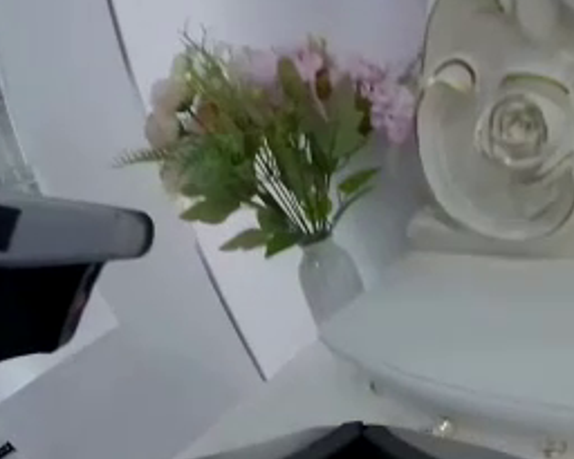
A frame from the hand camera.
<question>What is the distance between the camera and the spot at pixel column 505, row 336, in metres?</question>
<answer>0.151 m.</answer>
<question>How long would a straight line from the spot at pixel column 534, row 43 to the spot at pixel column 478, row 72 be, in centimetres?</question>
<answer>4.1 cm.</answer>
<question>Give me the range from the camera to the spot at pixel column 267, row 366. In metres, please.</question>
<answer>0.873 m.</answer>
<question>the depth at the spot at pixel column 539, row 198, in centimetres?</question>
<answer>18.0 cm.</answer>
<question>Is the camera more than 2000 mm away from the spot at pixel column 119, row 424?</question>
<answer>No.</answer>
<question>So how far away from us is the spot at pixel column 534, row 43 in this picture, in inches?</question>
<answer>6.0 in.</answer>
